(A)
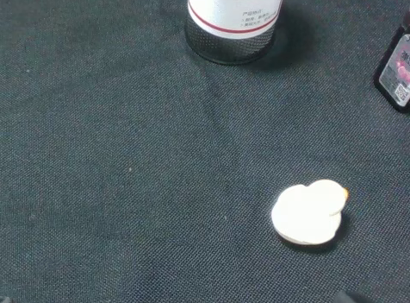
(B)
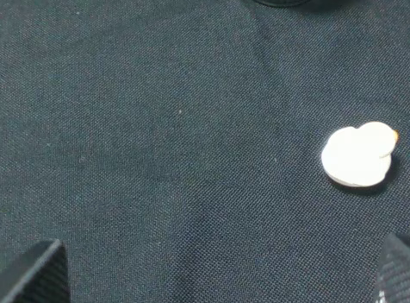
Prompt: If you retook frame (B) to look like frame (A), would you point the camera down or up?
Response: up

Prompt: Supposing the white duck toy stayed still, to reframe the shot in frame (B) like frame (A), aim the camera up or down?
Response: up

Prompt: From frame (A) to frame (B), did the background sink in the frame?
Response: no

